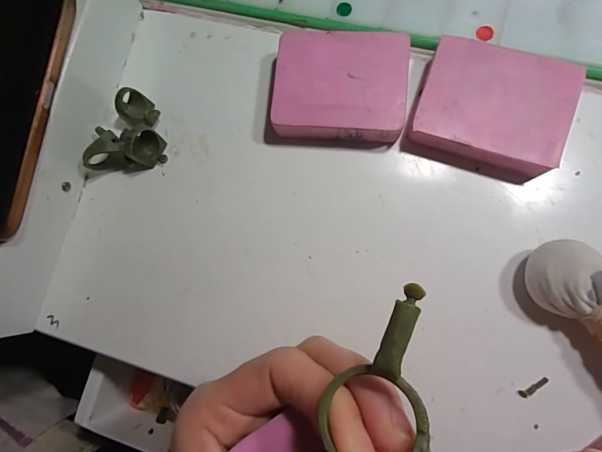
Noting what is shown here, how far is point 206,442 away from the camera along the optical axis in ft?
0.367

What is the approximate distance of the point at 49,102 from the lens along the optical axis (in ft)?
0.685

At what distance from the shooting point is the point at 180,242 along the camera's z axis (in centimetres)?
24.1

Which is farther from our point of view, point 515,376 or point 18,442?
point 18,442

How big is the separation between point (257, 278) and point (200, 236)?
0.051 metres

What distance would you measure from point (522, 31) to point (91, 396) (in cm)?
41.8

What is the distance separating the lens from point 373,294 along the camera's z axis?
0.722ft

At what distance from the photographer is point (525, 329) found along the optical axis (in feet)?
0.684

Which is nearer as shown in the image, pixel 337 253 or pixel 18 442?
pixel 337 253

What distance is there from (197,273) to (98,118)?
0.446 ft

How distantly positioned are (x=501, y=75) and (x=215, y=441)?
0.246 metres

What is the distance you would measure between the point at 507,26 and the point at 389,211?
0.146 meters

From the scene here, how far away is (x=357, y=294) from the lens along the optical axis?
221mm

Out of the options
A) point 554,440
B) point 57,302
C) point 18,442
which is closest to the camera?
point 554,440

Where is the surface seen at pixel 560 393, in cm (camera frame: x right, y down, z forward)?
(15.3, 9.9, 20.2)

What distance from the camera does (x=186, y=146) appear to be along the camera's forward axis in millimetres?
250

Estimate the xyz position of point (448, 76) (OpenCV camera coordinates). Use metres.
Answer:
(0.093, -0.094, 0.217)

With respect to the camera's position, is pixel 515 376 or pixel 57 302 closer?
pixel 515 376

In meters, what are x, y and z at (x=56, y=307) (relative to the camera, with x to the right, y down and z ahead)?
(-0.177, 0.059, 0.246)

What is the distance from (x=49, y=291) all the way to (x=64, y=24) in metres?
0.178

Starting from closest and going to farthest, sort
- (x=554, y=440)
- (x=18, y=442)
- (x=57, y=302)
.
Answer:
1. (x=554, y=440)
2. (x=57, y=302)
3. (x=18, y=442)

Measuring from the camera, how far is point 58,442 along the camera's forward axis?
0.308 m

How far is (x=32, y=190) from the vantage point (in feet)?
0.700
